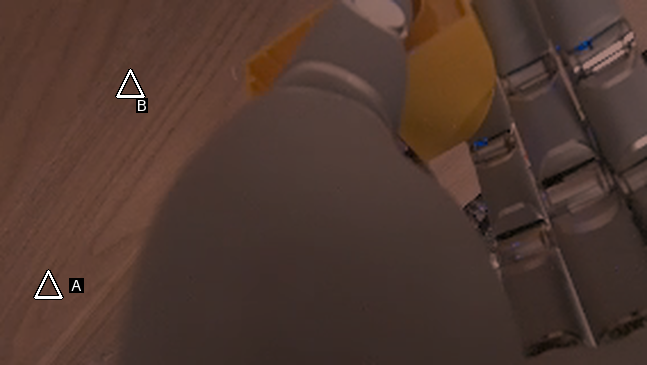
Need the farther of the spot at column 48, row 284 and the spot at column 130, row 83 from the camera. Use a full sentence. Of the spot at column 48, row 284 and the spot at column 130, row 83, the more distant from the viewpoint is the spot at column 48, row 284.
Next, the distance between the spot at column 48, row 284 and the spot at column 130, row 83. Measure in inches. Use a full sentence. The 3D distance between the spot at column 48, row 284 and the spot at column 130, row 83 comes to 6.3 inches.
